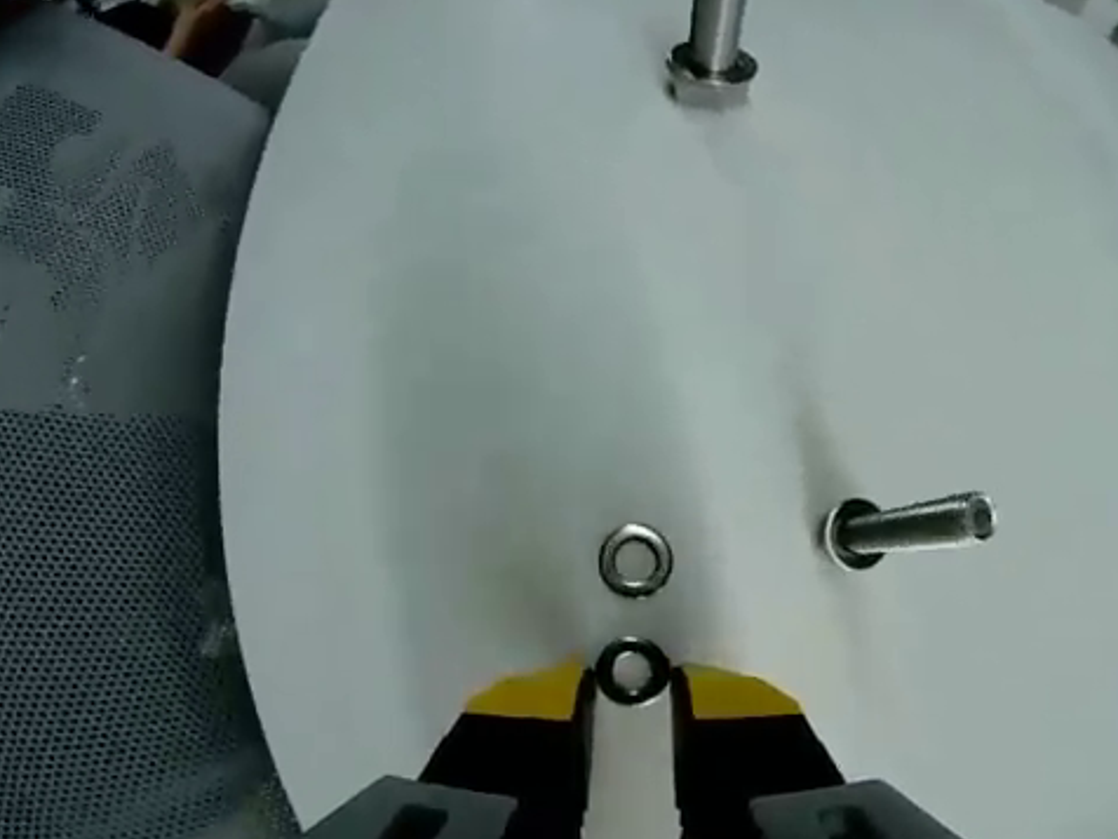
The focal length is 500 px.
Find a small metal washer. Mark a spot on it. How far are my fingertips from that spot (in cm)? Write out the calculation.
Where the fingertips would meet: at (656, 652), depth ≈ 12.8 cm
Small metal washer: at (635, 534), depth ≈ 12.5 cm
Ahead = object depth − fingertip depth = 12.5 − 12.8 = -0.3 cm
Right of the fingertips ≈ -0.6 cm
Down from the fingertips ≈ -3.4 cm
Distance = √(ahead² + right² + down²) = √((-0.3)² + (-0.6)² + (-3.4)²) = 3.5 cm
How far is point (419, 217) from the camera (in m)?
0.151
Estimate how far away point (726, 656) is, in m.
0.119
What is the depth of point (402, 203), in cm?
15.3
